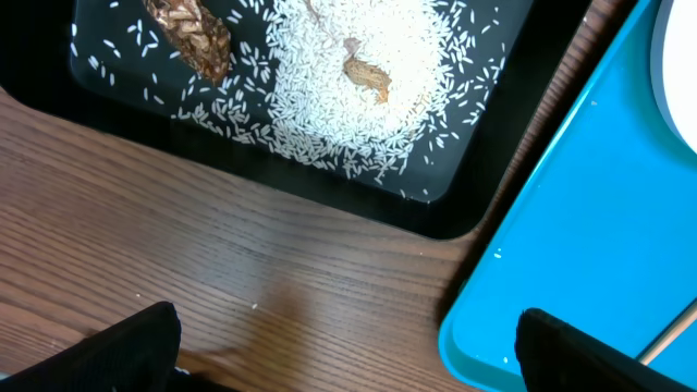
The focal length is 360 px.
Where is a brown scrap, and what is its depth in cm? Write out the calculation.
Position in the image: (366, 75)
Endpoints: (348, 60), (388, 93)
Size in the image = √((388 − 348)² + (93 − 60)²) = 52 px
Actual size ≈ 3.0 cm
Distance = focal length × actual size / size in the image = 360 × 3.0 / 52 = 20.8 cm
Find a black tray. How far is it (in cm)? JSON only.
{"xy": [441, 216], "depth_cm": 23.1}
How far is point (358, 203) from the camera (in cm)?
21.6
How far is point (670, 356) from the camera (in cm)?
29.0
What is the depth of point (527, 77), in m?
0.197
